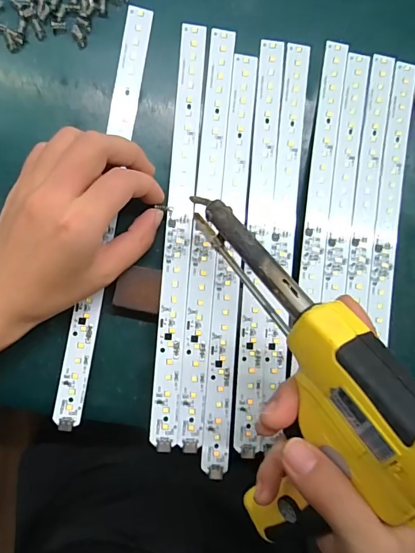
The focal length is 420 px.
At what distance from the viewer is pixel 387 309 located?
30.0 centimetres

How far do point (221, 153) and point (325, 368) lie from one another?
174mm

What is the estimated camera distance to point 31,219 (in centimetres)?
22.4

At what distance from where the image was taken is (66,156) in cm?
23.2

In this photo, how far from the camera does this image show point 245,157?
0.295m

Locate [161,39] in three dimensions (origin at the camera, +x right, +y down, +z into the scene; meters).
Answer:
(-0.032, -0.165, 0.293)

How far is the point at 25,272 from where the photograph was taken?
22.9cm

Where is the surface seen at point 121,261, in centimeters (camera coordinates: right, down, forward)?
(-5.3, -0.9, 26.0)

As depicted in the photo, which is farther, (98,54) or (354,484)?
(98,54)

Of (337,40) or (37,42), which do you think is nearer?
(37,42)

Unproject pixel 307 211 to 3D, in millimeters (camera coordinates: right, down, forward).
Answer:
(71, -46, 299)

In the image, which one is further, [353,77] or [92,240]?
[353,77]

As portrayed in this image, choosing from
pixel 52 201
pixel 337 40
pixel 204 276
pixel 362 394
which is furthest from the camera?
pixel 337 40

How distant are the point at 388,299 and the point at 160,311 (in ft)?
0.535

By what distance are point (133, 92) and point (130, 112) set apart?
0.014m

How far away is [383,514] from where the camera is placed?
6.84 inches

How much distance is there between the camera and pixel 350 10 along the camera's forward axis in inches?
12.23

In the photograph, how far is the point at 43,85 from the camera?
28.3 cm

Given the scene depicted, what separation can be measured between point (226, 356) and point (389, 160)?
0.616 ft

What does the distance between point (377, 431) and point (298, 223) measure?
16.4cm

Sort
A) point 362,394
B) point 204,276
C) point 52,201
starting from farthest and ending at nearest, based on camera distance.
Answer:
point 204,276 → point 52,201 → point 362,394

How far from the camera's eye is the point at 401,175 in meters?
0.311
